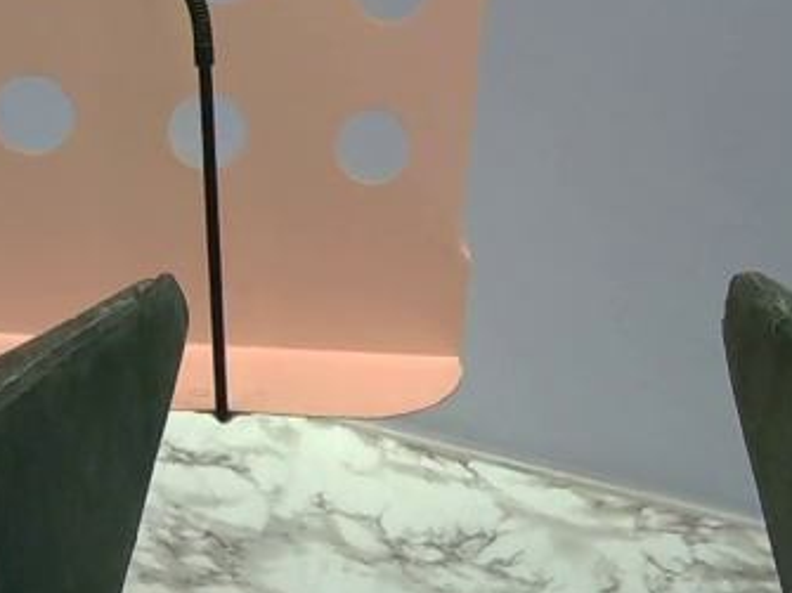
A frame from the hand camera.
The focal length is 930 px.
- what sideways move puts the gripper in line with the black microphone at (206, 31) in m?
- left: 0.062 metres
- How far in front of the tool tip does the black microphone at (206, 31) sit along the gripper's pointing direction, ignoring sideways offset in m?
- 0.092 metres
